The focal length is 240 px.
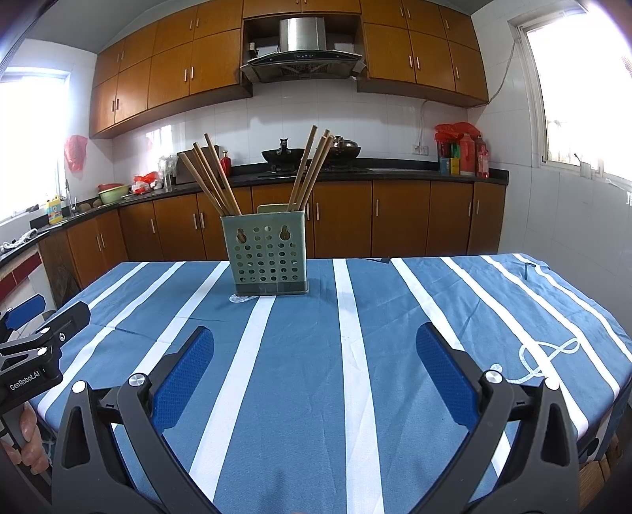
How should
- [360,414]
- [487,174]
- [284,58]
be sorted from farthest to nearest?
[487,174]
[284,58]
[360,414]

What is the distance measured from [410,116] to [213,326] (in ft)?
7.33

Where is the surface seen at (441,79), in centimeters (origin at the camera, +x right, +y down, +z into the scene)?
(99.1, -139.9, 135.0)

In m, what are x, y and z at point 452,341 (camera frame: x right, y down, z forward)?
(0.180, 0.112, 0.273)

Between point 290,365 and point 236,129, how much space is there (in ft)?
6.78

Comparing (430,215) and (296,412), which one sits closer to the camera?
(296,412)

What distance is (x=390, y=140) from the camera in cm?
187.9

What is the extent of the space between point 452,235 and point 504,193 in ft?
2.06

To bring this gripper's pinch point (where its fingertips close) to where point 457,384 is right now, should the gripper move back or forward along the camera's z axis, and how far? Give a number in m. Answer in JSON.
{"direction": "back", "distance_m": 0.060}

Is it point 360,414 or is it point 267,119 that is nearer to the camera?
point 360,414

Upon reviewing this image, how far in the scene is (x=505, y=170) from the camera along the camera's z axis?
56.43 inches

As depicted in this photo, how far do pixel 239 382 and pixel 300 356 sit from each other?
3.15 inches

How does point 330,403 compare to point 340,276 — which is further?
point 340,276

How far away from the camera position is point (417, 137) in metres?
1.86

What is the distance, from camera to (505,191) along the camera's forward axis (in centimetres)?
148.0

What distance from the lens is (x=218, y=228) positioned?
1.53m

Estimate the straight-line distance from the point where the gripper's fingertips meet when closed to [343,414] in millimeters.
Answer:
135

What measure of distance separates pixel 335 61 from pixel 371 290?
1674 millimetres

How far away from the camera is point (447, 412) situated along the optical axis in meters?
0.18

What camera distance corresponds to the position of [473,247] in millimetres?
1644

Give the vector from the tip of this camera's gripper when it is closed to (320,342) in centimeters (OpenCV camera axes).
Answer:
(0.5, 7.3, 17.1)

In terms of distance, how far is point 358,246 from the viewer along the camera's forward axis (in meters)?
1.61

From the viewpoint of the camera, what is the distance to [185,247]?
1567 mm

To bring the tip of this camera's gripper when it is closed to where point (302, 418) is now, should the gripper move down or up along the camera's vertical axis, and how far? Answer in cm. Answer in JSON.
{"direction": "down", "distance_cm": 11.7}

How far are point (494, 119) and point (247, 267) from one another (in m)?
2.26

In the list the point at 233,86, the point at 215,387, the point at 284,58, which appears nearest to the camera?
the point at 215,387

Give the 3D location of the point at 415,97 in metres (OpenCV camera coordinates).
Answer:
(0.894, -1.426, 1.717)
